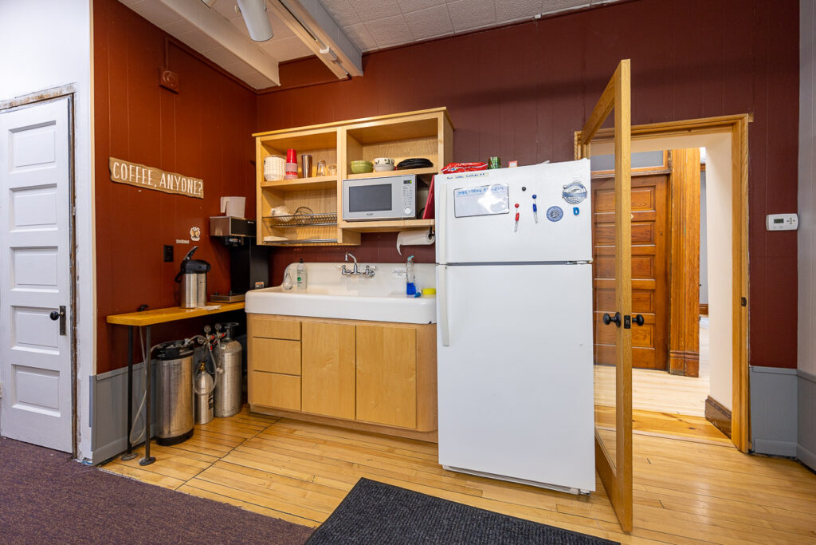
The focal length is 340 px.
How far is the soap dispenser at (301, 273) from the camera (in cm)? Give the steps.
Edges: (301, 258), (301, 288)
Real size ≈ 26.9 cm
Size in the image = 288 - 258 = 30 px
Distance from the camera = focal length * real size / size in the image = 340 * 26.9 / 30 = 304.9 cm
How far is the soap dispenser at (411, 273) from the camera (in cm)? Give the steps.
Edges: (411, 255), (411, 296)
Real size ≈ 31.9 cm
Size in the image = 296 - 255 = 41 px
Distance from the camera = focal length * real size / size in the image = 340 * 31.9 / 41 = 264.5 cm
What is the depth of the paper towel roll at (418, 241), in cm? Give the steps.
Edges: (396, 246), (434, 234)
Real size ≈ 32.1 cm
Size in the image = sqrt((434 - 396)^2 + (246 - 234)^2) = 40 px
Distance from the camera = focal length * real size / size in the image = 340 * 32.1 / 40 = 272.9 cm
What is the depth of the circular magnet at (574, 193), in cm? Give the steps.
Edges: (562, 193), (587, 193)
Real size ≈ 12.6 cm
Size in the image = 587 - 562 = 25 px
Distance from the camera = focal length * real size / size in the image = 340 * 12.6 / 25 = 171.4 cm
